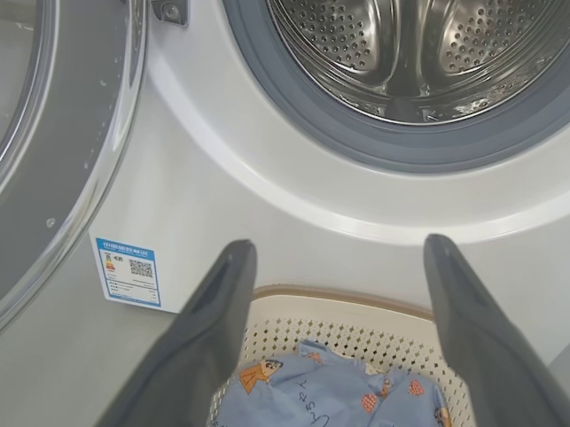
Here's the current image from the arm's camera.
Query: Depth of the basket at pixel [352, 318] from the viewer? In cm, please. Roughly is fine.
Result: I'd say 50 centimeters.
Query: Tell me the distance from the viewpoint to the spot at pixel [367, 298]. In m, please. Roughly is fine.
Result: Its depth is about 0.48 meters.
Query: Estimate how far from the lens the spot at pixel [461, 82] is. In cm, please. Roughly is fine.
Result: Estimated at 37 centimeters.
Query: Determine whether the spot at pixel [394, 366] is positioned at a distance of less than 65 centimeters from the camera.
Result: yes
